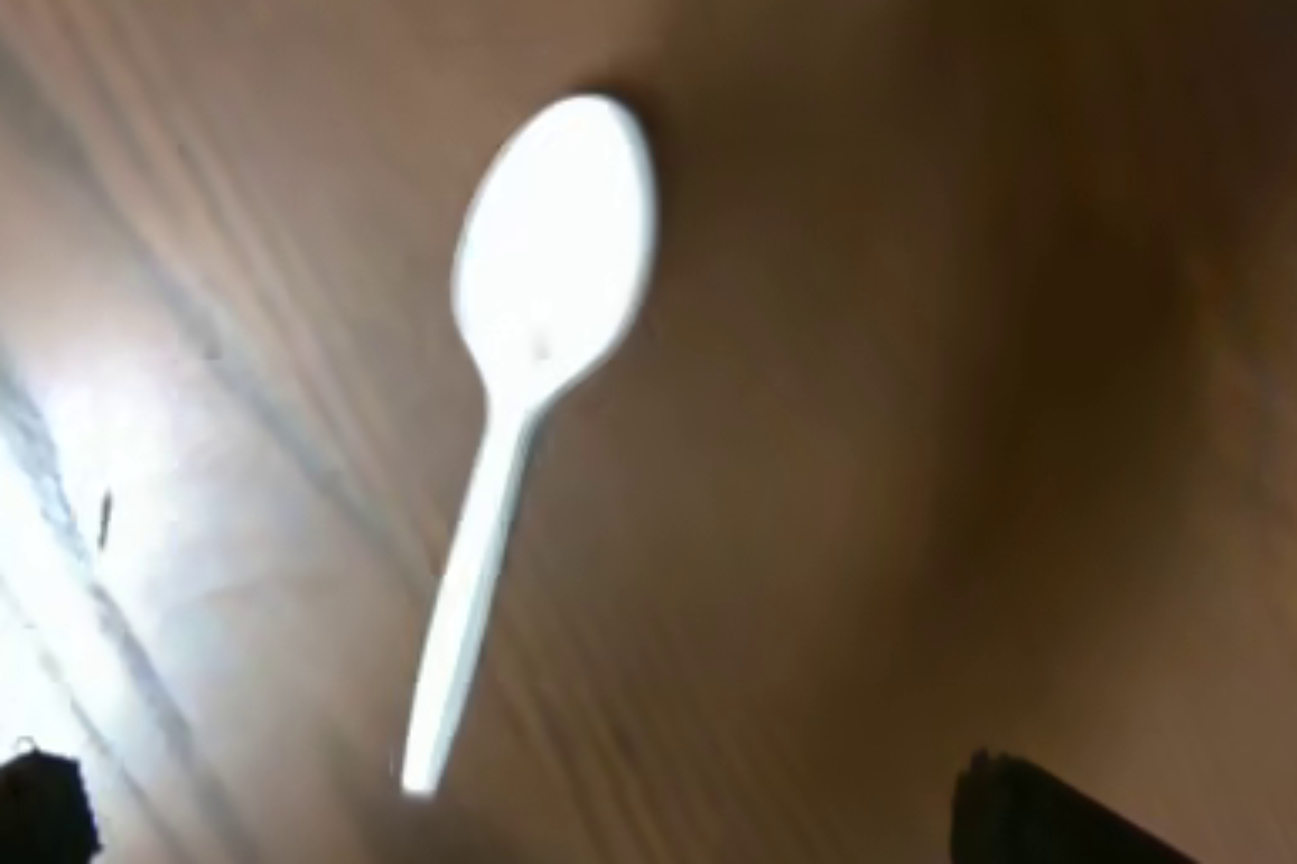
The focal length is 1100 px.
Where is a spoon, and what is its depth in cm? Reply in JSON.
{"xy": [556, 243], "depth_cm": 22.9}
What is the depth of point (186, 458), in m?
0.247
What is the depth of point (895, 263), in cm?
24.3
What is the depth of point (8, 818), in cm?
8.4
